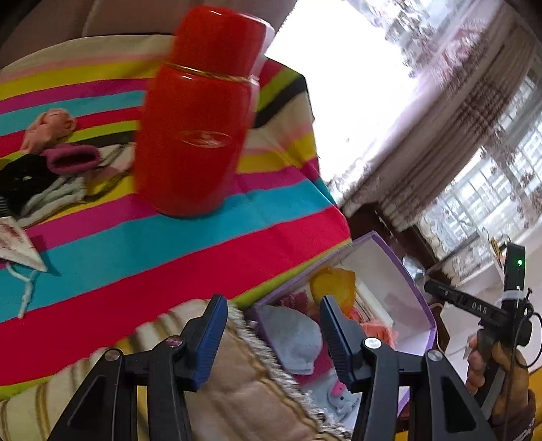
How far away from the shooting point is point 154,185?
0.710 feet

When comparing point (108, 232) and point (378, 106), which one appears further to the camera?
point (378, 106)

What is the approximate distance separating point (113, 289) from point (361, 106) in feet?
4.14

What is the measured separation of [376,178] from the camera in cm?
115.0

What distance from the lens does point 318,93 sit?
83.9 centimetres

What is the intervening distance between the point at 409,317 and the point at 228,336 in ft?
1.27

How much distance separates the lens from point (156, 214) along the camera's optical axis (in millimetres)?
246

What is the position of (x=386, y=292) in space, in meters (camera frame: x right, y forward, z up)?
(0.236, 0.395, -0.143)

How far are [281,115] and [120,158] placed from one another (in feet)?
1.04

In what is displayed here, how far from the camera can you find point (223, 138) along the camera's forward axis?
199 mm

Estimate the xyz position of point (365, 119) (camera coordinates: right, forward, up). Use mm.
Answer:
(528, 1090, 579)

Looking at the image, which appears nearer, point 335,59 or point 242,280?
point 242,280

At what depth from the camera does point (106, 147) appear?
278 millimetres

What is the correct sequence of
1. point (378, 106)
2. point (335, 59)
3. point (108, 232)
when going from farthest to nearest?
1. point (378, 106)
2. point (335, 59)
3. point (108, 232)

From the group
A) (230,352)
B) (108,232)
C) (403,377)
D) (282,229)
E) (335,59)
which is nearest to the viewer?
(403,377)

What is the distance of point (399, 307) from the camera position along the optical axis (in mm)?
374

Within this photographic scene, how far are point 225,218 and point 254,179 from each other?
0.344 ft

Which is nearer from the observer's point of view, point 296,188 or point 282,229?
point 282,229

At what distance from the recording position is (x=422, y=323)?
33.1cm

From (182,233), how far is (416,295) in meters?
0.42

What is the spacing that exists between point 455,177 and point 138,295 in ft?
6.00

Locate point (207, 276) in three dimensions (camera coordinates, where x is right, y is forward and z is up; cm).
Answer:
(-6.8, 22.6, -5.9)

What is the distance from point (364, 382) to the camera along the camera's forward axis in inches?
2.26
